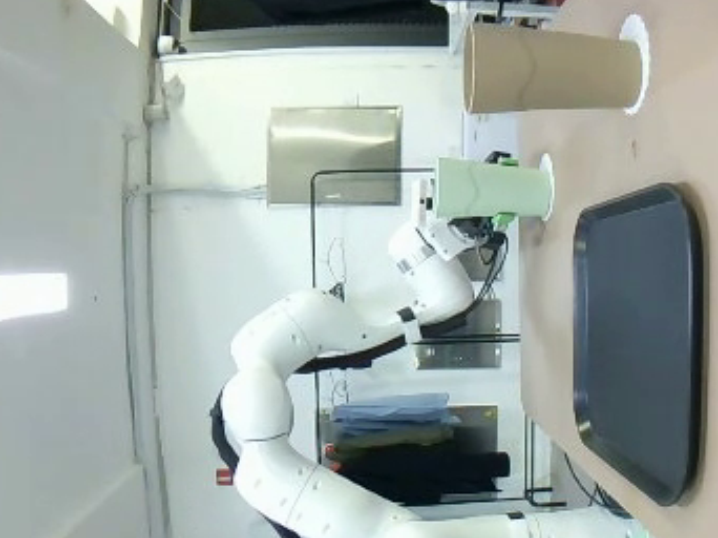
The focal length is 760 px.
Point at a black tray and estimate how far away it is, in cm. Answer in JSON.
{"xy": [637, 244], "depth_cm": 67.1}
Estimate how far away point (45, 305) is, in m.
2.917
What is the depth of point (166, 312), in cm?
431.1
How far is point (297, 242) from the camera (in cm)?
435.5
